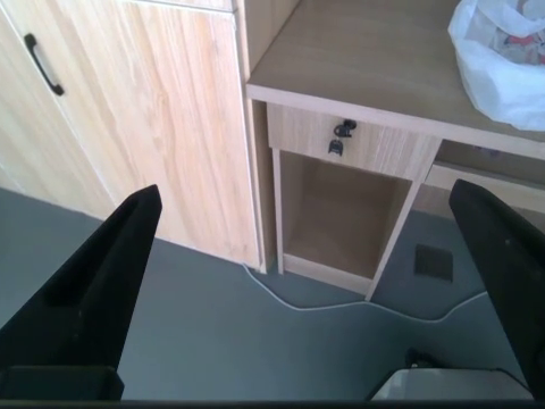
(1) distance camera pixel x=237, y=342
A rough figure will do. Tell me briefly.
Solution: About 1029 mm.
(2) distance camera pixel x=452, y=311
A rough figure will do. Tell me briefly.
Solution: About 1078 mm.
(3) distance camera pixel x=95, y=210
A rough figure will do. Tell me briefly.
Solution: About 1139 mm.
(4) distance camera pixel x=493, y=331
A rough figure will do. Tell me briefly.
Solution: About 1046 mm.
